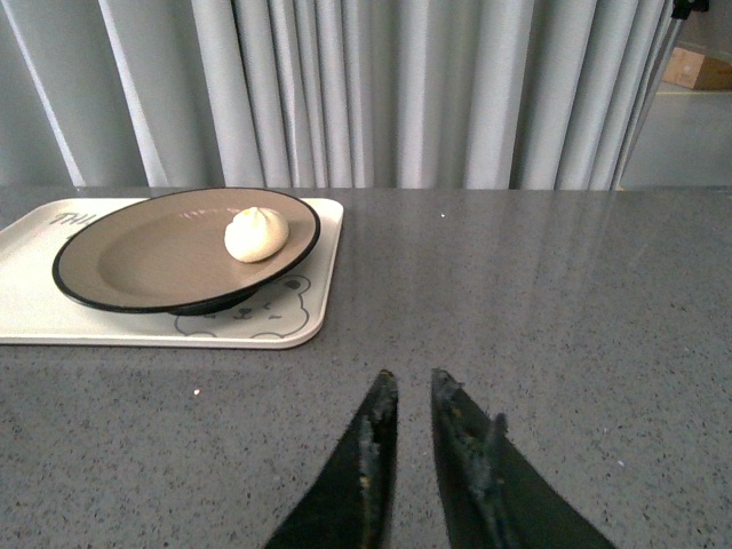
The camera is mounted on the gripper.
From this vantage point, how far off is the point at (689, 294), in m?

roughly 0.416 m

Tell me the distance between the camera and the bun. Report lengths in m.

roughly 0.407 m

